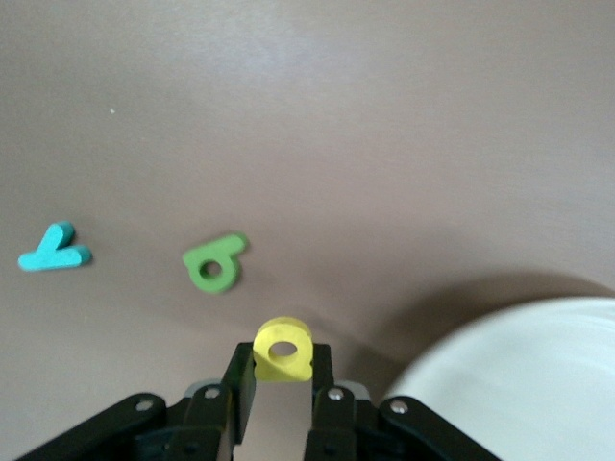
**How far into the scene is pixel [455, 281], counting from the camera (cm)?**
18.4 cm.

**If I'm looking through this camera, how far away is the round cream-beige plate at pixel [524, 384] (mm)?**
186 mm.

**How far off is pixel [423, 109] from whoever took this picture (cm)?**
17.1 cm.

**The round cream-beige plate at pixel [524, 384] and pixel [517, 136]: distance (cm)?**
12.3 cm.

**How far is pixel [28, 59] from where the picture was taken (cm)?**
18.0 cm.

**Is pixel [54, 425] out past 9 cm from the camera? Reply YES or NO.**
YES.

